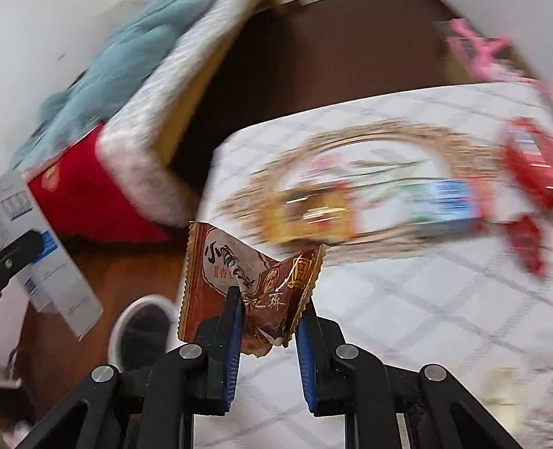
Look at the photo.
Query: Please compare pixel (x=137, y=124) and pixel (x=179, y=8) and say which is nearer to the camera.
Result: Going with pixel (x=137, y=124).
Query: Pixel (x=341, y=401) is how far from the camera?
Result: The depth is 6.4 centimetres.
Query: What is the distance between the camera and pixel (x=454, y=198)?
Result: It's about 25.3 centimetres away.
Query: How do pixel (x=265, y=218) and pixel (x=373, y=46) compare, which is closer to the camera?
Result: Pixel (x=265, y=218), it seems.
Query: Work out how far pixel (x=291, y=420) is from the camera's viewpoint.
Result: About 24.3 centimetres from the camera.
